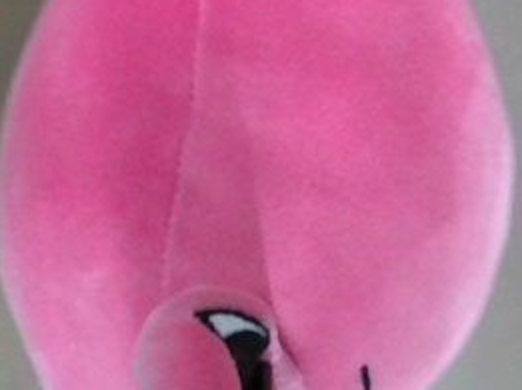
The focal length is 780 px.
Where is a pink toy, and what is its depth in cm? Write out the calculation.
Position in the image: (257, 127)
Edges: (18, 324), (503, 109)
Span in pixels = √((503 - 18)² + (324 - 109)²) = 531 px
Real span ≈ 14.5 cm
Depth = focal length × real span / span in pixels = 780 × 14.5 / 531 = 21.3 cm
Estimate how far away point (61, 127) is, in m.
0.20
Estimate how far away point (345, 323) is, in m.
0.18
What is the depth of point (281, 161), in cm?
19.6
